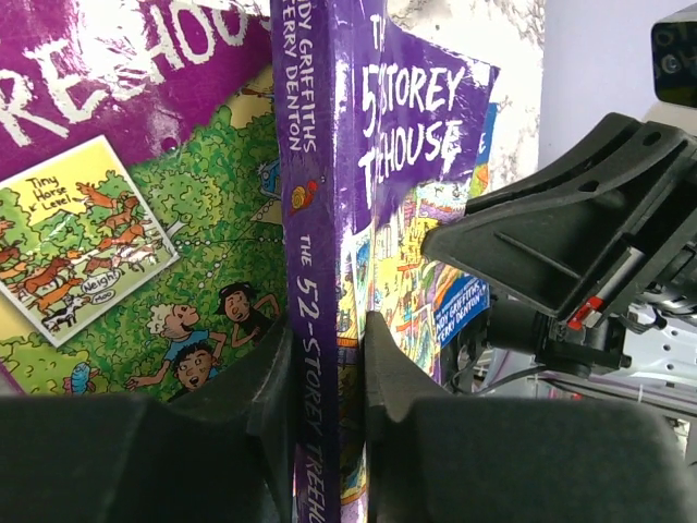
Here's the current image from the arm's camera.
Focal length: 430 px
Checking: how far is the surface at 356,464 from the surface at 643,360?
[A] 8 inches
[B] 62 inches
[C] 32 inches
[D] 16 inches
[D]
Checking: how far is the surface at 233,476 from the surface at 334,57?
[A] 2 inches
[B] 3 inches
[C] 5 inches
[B]
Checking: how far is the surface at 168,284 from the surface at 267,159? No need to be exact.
2 inches
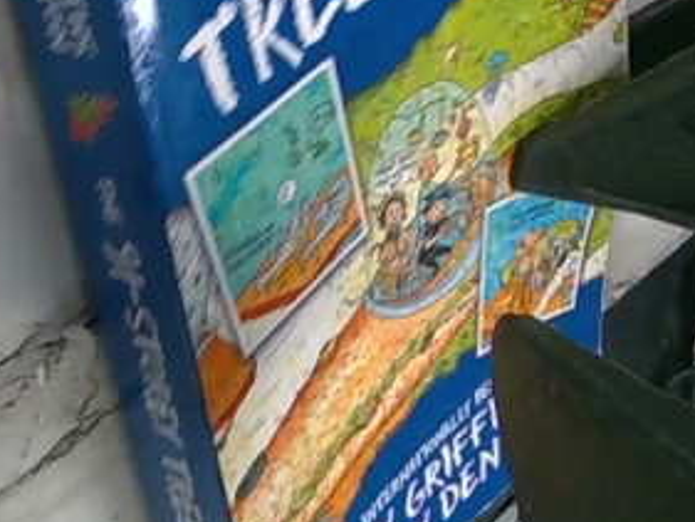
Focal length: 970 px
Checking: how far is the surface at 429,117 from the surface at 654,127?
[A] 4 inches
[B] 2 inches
[B]
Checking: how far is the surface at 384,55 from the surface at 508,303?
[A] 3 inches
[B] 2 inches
[A]
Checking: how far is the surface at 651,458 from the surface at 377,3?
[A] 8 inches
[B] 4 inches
[B]
